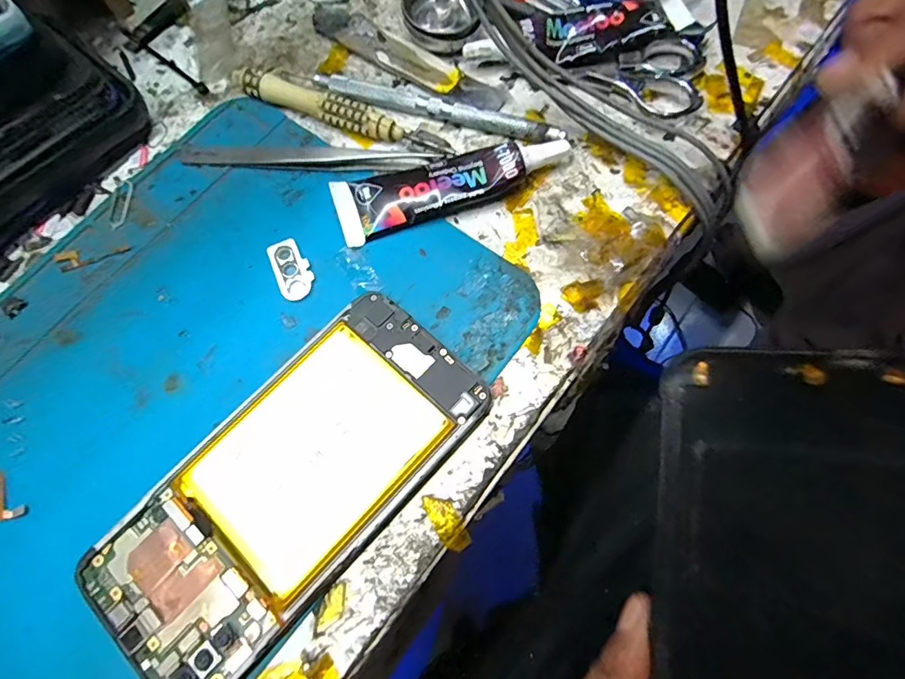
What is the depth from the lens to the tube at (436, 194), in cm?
21.3
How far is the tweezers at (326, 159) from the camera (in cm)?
22.5
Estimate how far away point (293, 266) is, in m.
0.21
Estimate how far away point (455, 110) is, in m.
0.23
